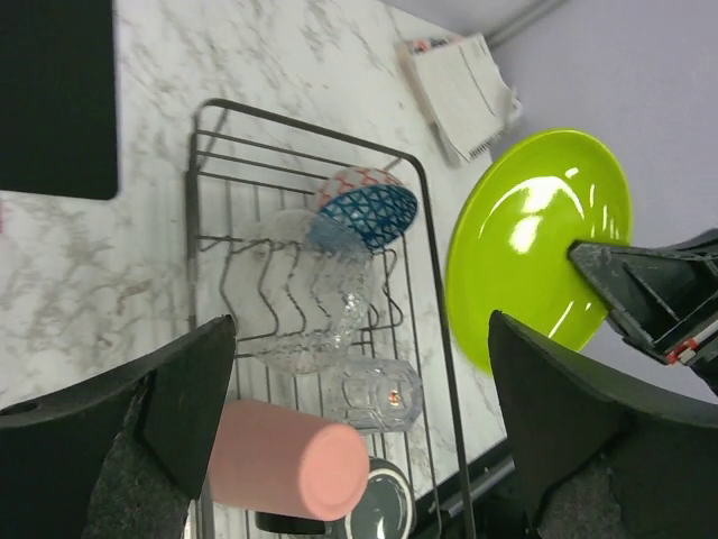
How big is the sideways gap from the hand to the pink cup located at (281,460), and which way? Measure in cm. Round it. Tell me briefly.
My estimate is 5cm to the left.
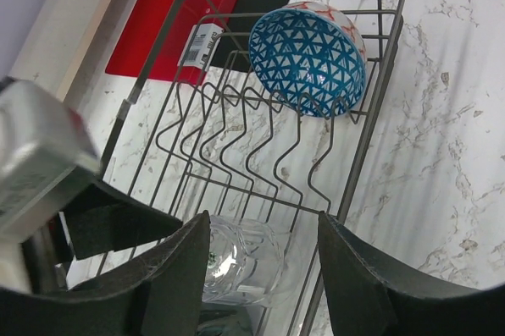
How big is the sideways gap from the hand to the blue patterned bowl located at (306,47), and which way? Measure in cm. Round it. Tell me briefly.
My estimate is 4cm to the right.
